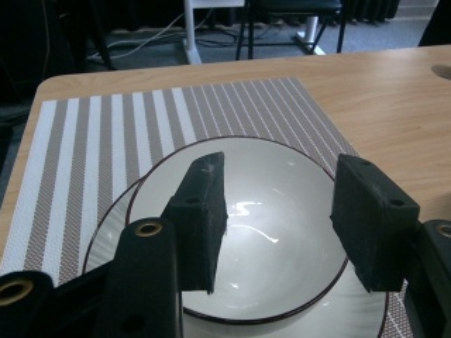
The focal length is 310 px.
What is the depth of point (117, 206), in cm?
20.6
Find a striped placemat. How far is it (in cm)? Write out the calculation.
Location: (106, 135)
Endpoints: (16, 207), (306, 90)
Size in the image = sqrt((306 - 16)^2 + (207 - 90)^2) = 313 px
Real size: about 31.9 cm
Depth = focal length * real size / size in the image = 310 * 31.9 / 313 = 31.6 cm
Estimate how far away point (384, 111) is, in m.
0.366
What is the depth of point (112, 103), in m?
0.340
